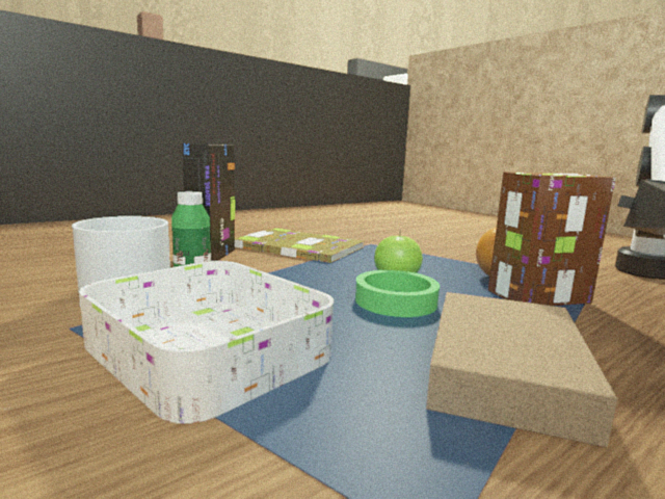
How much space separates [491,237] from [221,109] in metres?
0.76

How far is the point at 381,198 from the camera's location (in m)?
1.48

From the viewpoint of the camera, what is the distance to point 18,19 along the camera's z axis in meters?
0.80

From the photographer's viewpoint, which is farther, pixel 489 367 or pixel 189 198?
pixel 189 198

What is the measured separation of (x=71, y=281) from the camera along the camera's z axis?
52.8cm

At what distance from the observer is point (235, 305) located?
46.0 cm

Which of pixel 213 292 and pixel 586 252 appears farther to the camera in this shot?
pixel 586 252

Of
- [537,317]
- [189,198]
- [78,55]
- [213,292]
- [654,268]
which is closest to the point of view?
[537,317]

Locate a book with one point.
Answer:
(299, 244)

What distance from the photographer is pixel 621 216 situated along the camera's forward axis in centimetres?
101.9

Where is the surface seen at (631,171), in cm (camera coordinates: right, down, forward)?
(68.4, -18.0, 99.4)

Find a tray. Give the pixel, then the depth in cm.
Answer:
(200,321), 41.4 cm

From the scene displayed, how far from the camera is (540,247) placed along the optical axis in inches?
19.00

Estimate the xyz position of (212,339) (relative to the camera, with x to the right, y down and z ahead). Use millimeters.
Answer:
(-104, 78, 378)

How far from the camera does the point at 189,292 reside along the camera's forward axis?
443 millimetres

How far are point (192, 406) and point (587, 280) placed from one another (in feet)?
1.51

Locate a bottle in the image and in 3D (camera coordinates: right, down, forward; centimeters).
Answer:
[190, 231], at (-18.2, -2.3, 55.6)

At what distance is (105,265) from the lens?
419 millimetres

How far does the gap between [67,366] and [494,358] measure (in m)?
0.32

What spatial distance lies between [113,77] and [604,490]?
103.2 cm
